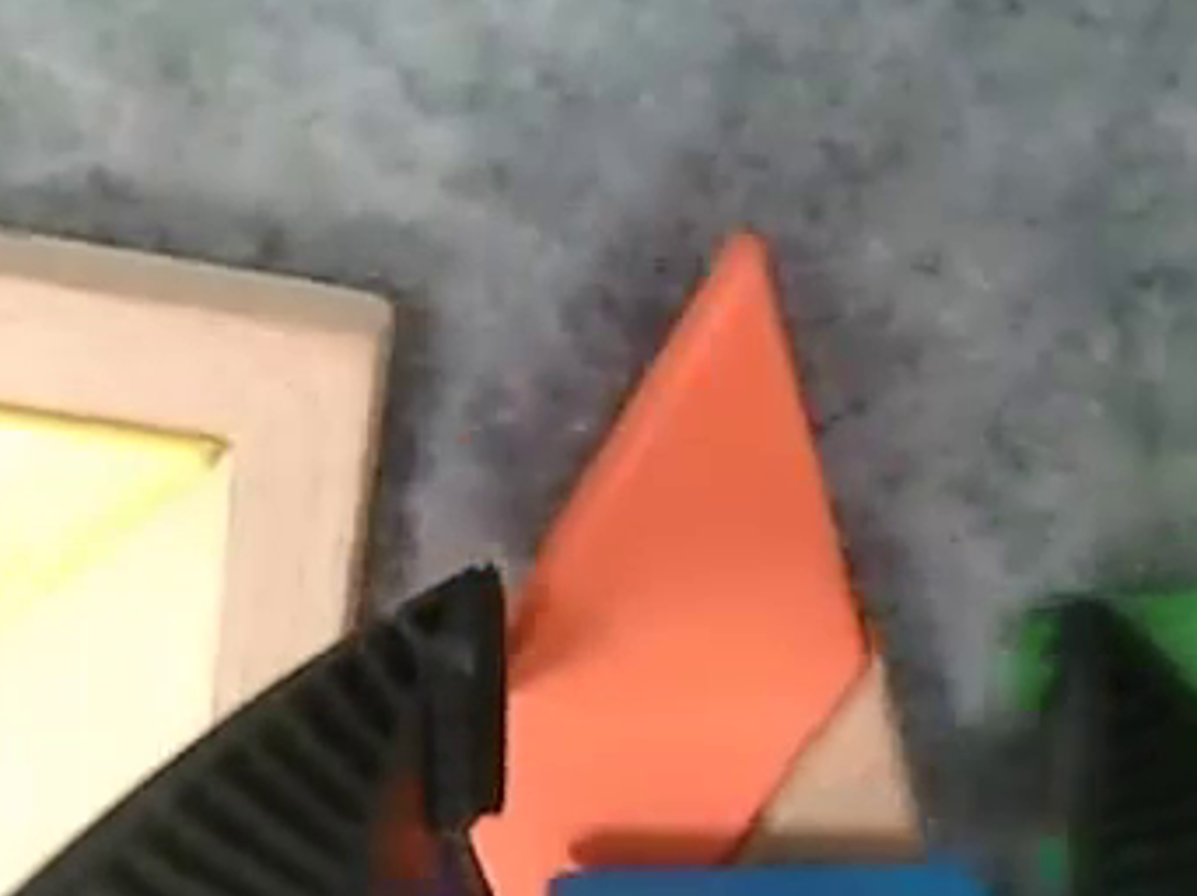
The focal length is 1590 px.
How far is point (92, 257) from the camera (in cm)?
11.4
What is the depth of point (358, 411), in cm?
11.4
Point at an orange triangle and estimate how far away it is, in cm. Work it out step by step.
Pixel: (698, 586)
Opposite edges: (533, 568), (817, 740)
Size in the image = √((817 - 533)² + (740 - 568)²) = 332 px
Actual size ≈ 2.7 cm
Distance = focal length · actual size / size in the image = 1590 · 2.7 / 332 = 12.9 cm
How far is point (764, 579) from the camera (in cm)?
11.9
